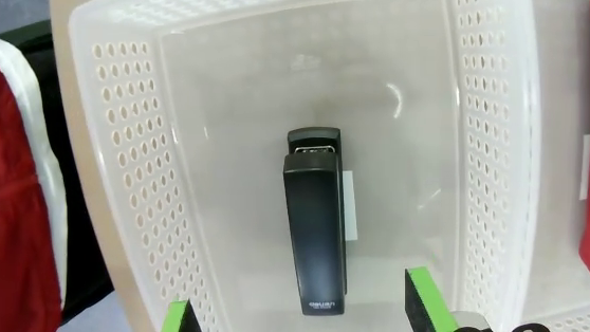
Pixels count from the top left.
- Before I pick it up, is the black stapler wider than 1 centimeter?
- yes
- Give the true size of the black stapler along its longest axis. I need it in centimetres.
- About 11.8 centimeters, I think.
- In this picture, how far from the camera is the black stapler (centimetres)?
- Approximately 20.5 centimeters.
